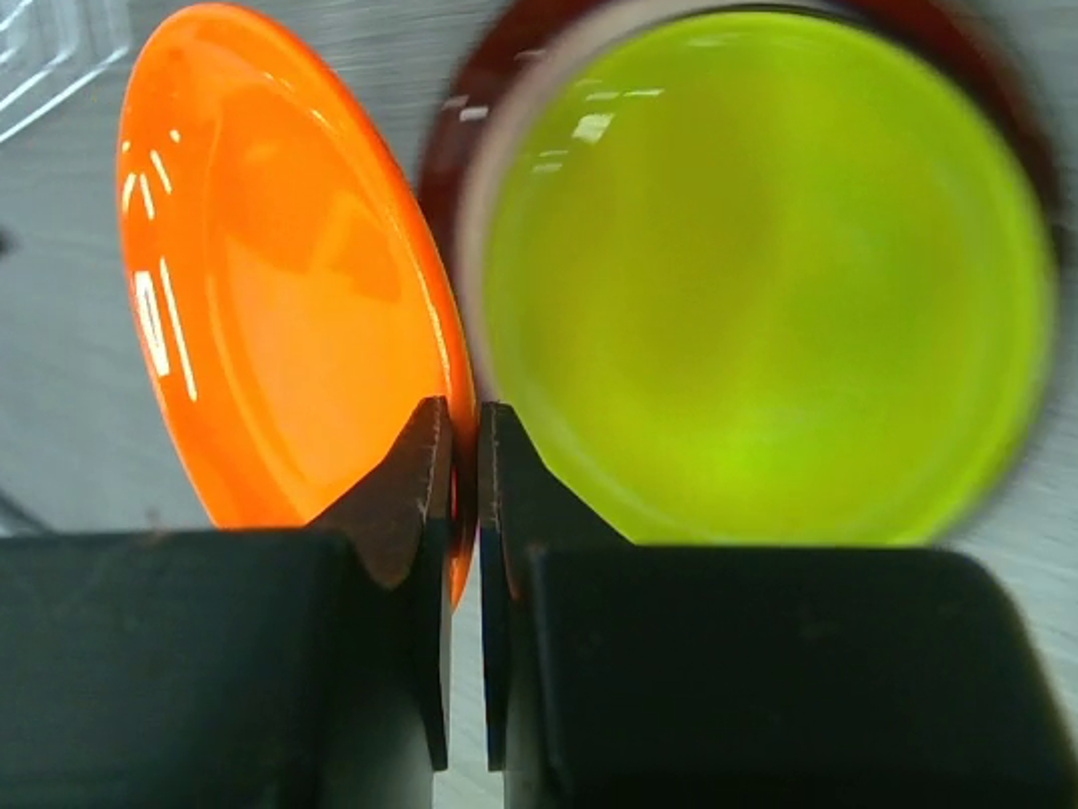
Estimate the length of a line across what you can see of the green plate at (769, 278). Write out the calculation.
True size: about 15.0 cm
Edge pixels: (483, 273), (1055, 280)
Size in pixels = sqrt((1055 - 483)^2 + (280 - 273)^2) = 572 px
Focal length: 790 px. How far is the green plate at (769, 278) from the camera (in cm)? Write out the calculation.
Distance = focal length * true size / size in pixels = 790 * 15.0 / 572 = 20.7 cm
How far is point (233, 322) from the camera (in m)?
0.216
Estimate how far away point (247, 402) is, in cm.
22.0
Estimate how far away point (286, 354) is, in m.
0.204
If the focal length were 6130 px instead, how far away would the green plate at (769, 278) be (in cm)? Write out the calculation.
Distance = focal length * true size / size in pixels = 6130 * 15.0 / 572 = 160.8 cm
